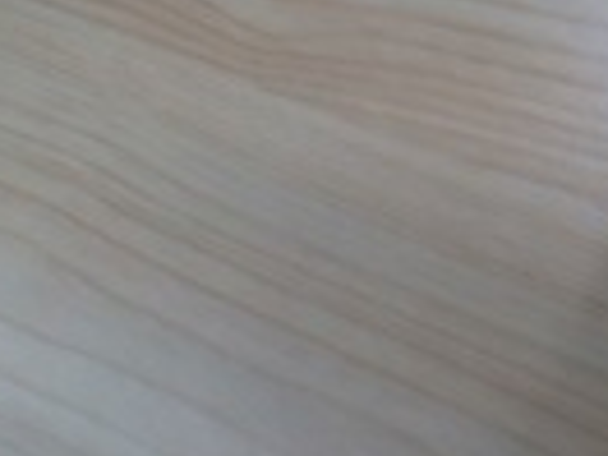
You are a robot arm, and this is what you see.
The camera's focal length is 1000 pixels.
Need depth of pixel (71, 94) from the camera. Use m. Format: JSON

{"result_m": 0.145}

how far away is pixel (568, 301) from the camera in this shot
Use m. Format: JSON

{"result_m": 0.125}

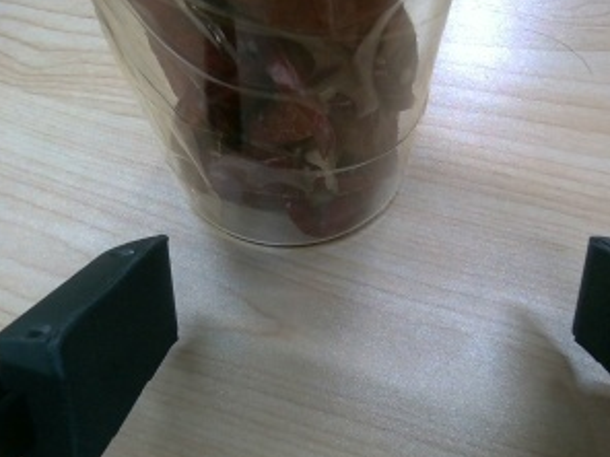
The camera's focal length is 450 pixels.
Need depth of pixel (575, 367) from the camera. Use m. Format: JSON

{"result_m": 0.096}

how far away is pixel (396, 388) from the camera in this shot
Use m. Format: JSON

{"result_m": 0.096}

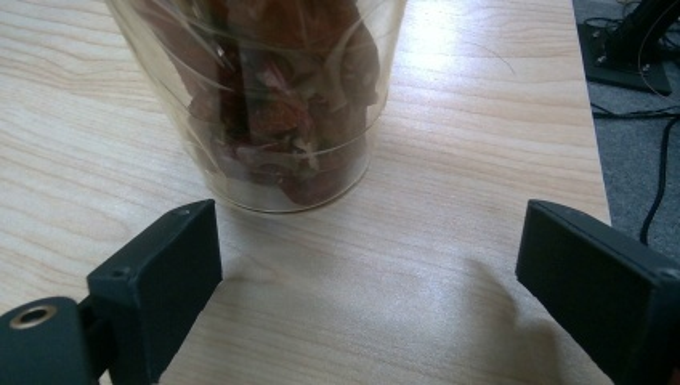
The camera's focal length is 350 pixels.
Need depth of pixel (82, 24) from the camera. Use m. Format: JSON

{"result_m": 0.157}

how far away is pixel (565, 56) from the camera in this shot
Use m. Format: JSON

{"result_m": 0.160}

